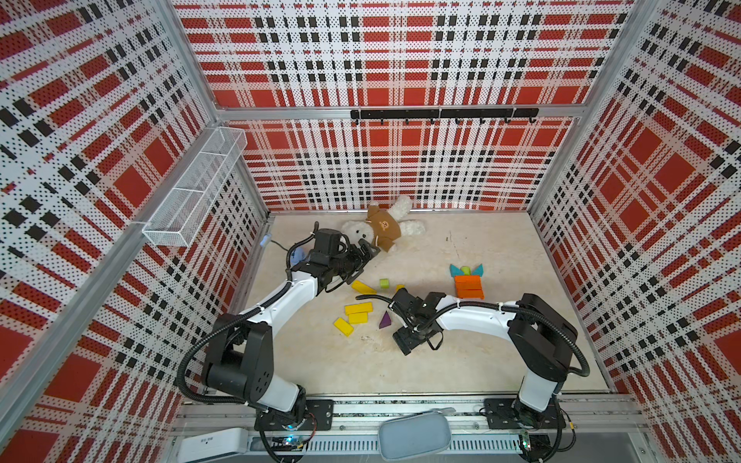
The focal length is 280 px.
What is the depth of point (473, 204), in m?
1.265
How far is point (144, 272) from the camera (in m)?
0.658
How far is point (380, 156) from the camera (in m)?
1.077
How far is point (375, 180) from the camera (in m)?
1.165
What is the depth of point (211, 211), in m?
0.916
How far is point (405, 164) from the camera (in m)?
1.111
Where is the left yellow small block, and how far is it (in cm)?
(344, 326), 90.6 cm
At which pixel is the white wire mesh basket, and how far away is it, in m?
(177, 223), 0.693 m
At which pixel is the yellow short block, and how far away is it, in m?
(354, 318), 0.915 m
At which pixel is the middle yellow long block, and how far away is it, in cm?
(362, 308), 95.0 cm
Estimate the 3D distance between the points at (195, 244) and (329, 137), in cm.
55.0
